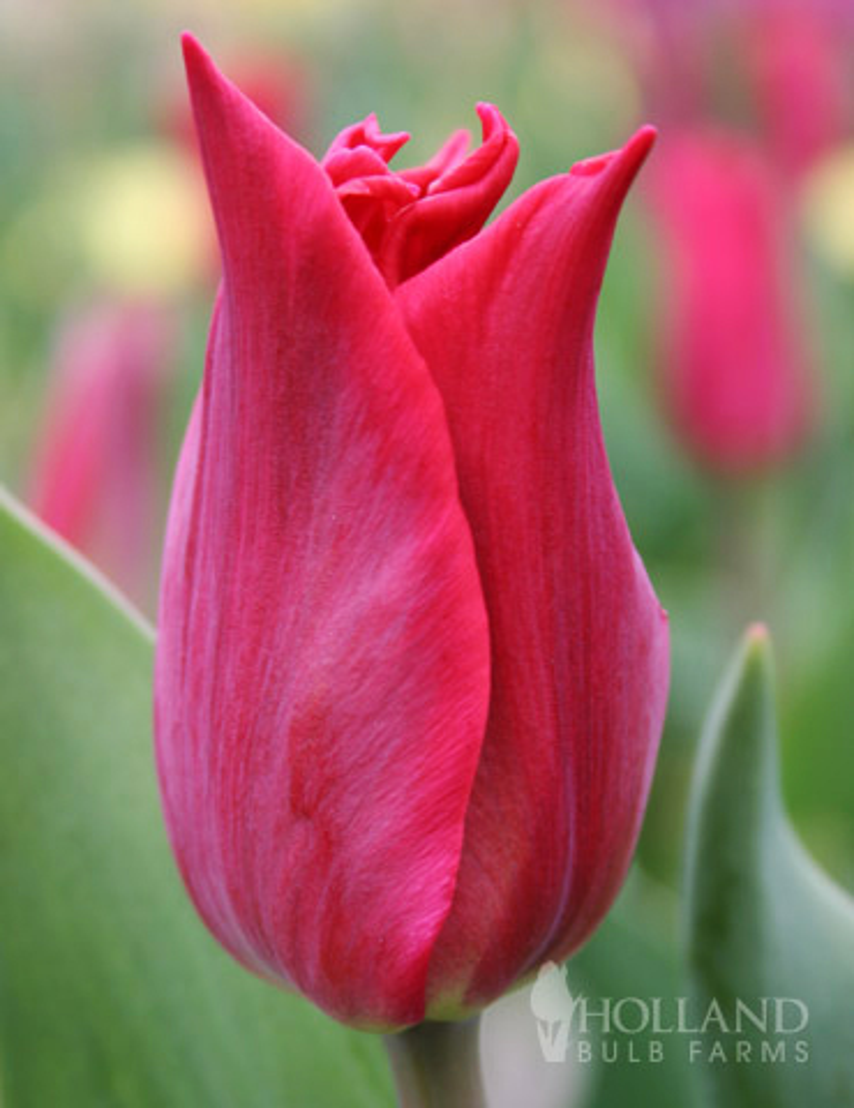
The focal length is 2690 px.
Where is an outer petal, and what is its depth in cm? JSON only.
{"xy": [317, 603], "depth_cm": 18.9}
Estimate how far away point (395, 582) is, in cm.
18.8
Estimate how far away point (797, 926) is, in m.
0.236
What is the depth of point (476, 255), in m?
0.184
